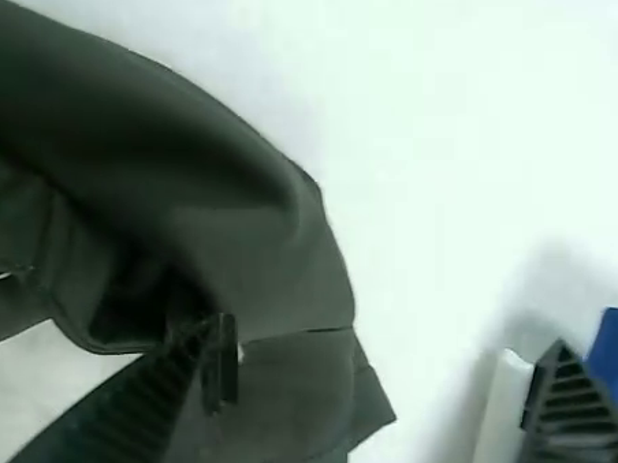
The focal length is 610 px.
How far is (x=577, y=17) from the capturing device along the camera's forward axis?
0.679ft

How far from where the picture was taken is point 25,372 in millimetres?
185

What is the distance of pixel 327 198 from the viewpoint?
196 millimetres

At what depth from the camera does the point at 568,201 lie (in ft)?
0.68

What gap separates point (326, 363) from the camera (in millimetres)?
187

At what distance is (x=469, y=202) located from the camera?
20.3 cm

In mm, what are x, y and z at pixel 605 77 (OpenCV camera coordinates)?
(96, -50, 209)

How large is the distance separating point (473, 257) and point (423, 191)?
0.089ft

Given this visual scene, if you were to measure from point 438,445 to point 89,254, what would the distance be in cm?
12.6

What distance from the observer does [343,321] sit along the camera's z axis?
193mm

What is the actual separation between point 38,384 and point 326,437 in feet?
0.29

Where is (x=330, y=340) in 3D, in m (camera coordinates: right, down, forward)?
(0.006, 0.034, 0.189)

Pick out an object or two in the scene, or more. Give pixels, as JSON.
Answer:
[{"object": "black shirt", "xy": [95, 193]}]

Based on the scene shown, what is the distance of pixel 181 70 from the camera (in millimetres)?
190

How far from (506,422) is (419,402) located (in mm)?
27

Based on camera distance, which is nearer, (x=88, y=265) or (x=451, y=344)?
(x=88, y=265)
